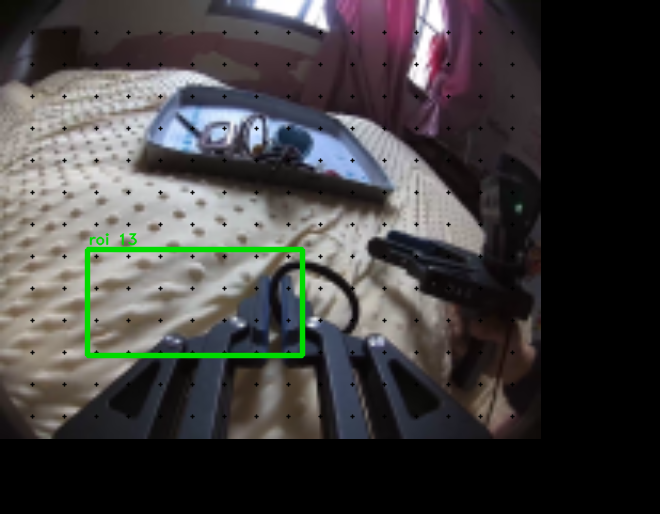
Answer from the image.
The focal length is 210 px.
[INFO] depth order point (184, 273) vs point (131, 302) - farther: Point (184, 273)
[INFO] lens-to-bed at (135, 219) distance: 4.5 inches
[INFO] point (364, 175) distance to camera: 13.7 inches
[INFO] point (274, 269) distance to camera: 5.4 inches
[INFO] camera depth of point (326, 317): 4.9 inches
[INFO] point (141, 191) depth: 5.3 inches
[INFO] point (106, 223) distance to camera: 4.0 inches
